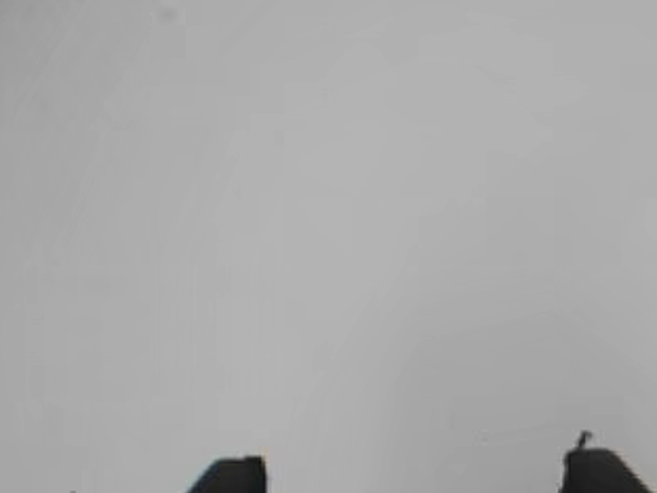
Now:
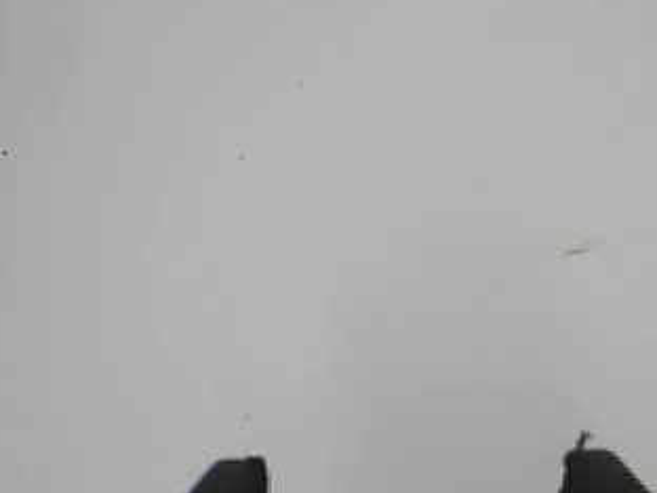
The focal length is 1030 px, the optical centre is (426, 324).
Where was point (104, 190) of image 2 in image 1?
[264, 66]
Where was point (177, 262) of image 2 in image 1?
[330, 147]
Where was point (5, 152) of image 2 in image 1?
[171, 15]
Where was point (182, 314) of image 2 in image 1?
[329, 199]
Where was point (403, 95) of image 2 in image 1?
[571, 10]
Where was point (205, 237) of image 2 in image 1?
[359, 126]
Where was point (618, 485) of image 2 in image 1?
on the gripper
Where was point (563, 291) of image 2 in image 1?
out of view
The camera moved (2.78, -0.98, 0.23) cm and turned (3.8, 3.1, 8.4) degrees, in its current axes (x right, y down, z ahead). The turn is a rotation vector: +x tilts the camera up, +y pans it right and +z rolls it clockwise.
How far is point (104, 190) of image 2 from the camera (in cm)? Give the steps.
Match in image 1: (264, 66)
Lens distortion: small
Without the rotation = (264, 66) rotated by (-3.8, -3.1, -8.4) degrees = (178, 165)
Shift in x = 178 - 104 = 74 px
Pixels from centre = 178 - 426 = -248 px
Depth = (focal length * move right - pixels from centre * move ahead) / shift = (1030 * 2.78 - (-248) * 0.23) / 74 = (2863.4 - (-57.04)) / 74 = 2920.44 / 74 = 39.5 cm
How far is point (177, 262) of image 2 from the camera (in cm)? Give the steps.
Match in image 1: (330, 147)
Lens distortion: small
Without the rotation = (330, 147) rotated by (-3.8, -3.1, -8.4) degrees = (255, 235)
Shift in x = 255 - 177 = 78 px
Pixels from centre = 255 - 426 = -171 px
Depth = (focal length * move right - pixels from centre * move ahead) / shift = (1030 * 2.78 - (-171) * 0.23) / 78 = (2863.4 - (-39.33)) / 78 = 2902.73 / 78 = 37.2 cm
